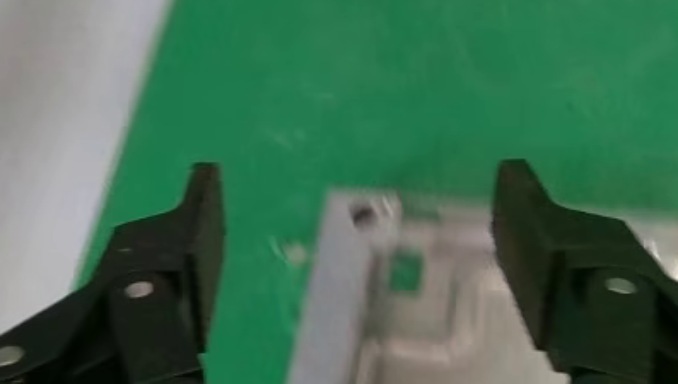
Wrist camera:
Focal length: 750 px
Figure out whether pixel (610, 149) or pixel (40, 205) is nearer the camera.
Pixel (610, 149)
Estimate how far from the lens pixel (173, 178) is.
28.5 cm
What is the distance between the camera and pixel (251, 84)?
29.6 cm
Find the depth of pixel (163, 157).
29.0 cm
Looking at this photo, what's the depth of pixel (485, 60)?
27.8 cm
what depth is pixel (636, 284) at
12.1 cm
Please estimate how far pixel (636, 284) lies from pixel (610, 149).
14.3 cm
